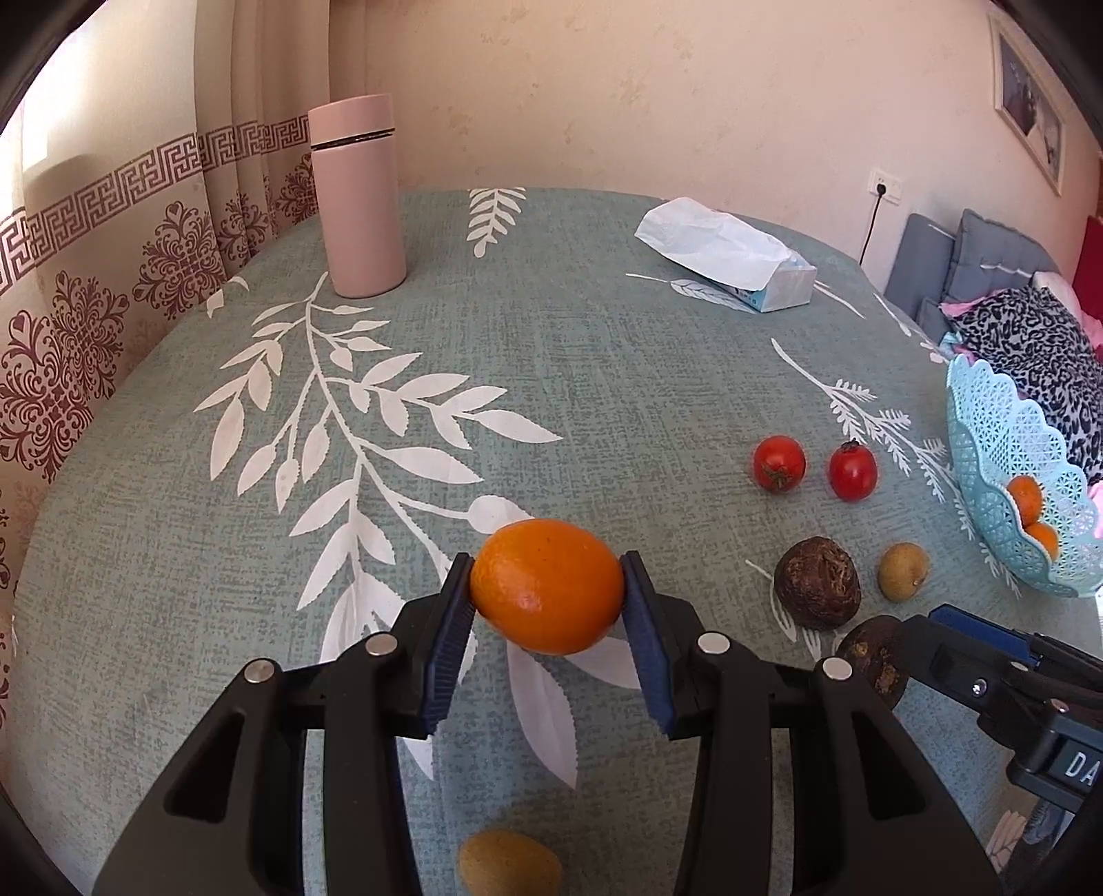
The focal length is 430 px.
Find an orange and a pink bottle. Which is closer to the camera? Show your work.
Orange: at (545, 579), depth ≈ 10.0 cm
Pink bottle: at (353, 160), depth ≈ 21.7 cm
Compare the depths: 10.0 < 21.7
Answer: orange
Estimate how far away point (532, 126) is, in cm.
78.0
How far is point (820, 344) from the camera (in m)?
0.29
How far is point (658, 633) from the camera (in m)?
0.08
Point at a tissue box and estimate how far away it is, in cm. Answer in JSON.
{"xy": [791, 284], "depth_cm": 30.2}
